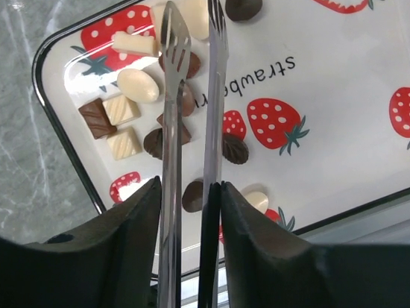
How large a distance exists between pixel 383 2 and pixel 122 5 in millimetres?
232

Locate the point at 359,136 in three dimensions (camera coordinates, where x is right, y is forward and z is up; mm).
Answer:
(153, 288, 17)

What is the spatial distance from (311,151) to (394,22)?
137mm

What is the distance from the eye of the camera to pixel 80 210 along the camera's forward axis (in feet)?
1.01

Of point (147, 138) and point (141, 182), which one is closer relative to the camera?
point (147, 138)

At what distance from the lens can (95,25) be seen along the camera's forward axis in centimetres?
25.5

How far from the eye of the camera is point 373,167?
0.29 metres

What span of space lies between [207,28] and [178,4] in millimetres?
33

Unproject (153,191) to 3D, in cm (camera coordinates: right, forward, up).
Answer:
(-2.2, 12.3, -1.6)

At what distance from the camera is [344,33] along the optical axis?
10.46 inches

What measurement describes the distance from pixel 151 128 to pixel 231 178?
94 millimetres

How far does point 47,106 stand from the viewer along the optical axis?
26.8cm

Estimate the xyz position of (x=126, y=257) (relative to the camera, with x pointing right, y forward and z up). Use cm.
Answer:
(-2.0, 7.4, -2.6)

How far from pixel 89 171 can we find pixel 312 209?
0.754ft

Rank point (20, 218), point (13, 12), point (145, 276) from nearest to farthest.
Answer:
point (145, 276) < point (13, 12) < point (20, 218)

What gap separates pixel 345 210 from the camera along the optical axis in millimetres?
298

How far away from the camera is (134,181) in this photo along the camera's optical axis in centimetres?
29.8

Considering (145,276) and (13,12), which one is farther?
(13,12)

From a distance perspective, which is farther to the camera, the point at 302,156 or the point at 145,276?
the point at 302,156

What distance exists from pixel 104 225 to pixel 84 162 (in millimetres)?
216

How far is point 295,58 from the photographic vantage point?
27.1 cm

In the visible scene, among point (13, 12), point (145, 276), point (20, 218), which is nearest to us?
point (145, 276)

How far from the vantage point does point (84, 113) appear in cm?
26.6
